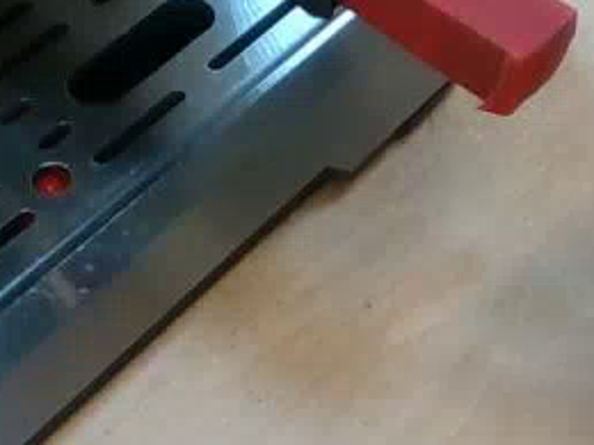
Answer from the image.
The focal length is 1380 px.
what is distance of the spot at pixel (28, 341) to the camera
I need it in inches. Approximately 13.8 in
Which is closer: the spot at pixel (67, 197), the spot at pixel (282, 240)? The spot at pixel (67, 197)
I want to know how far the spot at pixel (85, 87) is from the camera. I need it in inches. Approximately 16.1 in
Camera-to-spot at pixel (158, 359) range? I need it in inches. Approximately 16.1 in
